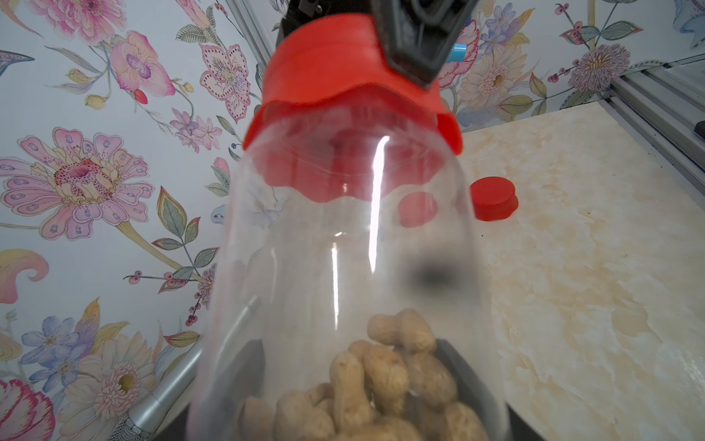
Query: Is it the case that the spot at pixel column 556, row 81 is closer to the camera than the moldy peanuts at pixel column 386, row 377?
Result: No
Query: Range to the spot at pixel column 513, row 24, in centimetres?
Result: 50.1cm
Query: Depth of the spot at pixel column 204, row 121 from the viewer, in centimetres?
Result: 50.8cm
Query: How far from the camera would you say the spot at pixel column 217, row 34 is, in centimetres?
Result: 55.9cm
